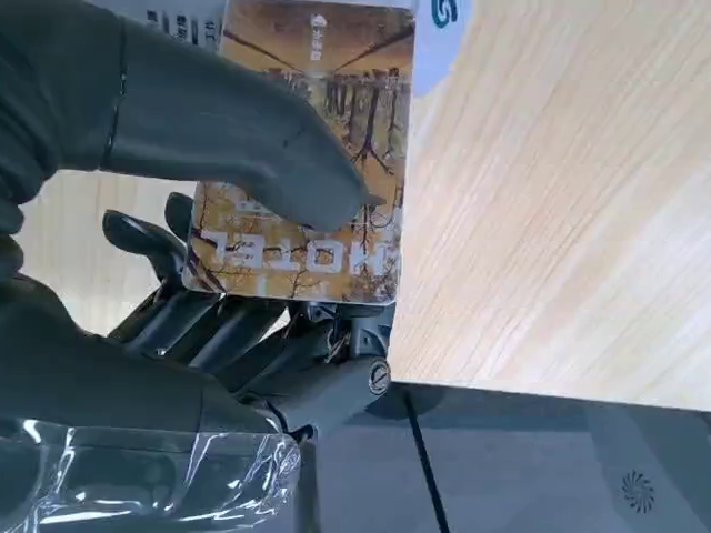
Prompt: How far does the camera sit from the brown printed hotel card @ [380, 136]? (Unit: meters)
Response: 0.124 meters.

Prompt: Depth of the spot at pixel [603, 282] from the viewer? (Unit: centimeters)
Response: 27.8 centimeters.

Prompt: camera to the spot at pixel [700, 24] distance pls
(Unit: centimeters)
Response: 19.3 centimeters.

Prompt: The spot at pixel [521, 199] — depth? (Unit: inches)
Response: 9.1 inches.

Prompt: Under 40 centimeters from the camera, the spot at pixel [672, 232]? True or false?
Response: True.

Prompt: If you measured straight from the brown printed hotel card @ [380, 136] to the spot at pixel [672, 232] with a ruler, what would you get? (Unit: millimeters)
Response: 218 millimeters.

